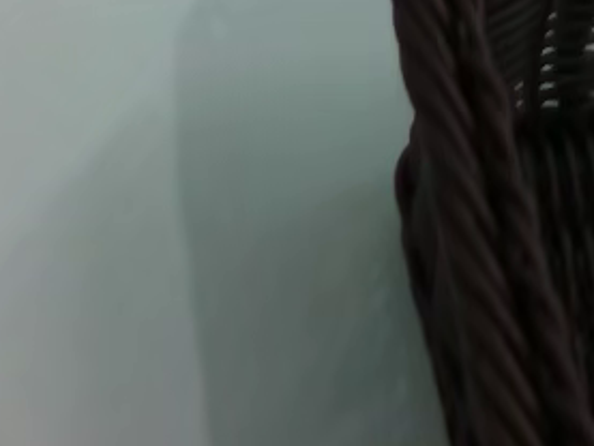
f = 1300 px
**Where along the depth axis is point (138, 266), counting from the camera?**
31.5cm

**Please report the distance between the lens and point (37, 213).**
31.8cm

**What depth does the camera see point (114, 91) at?**
33.6cm

**What's the camera depth reading for point (82, 241)?**
31.6cm

**How much distance separates the camera from point (327, 31)?**
35.4cm

**Could you estimate how far point (434, 406) is from the camera?**
31.1cm

**Give the depth of point (121, 97) relative to the camera.**
33.5cm

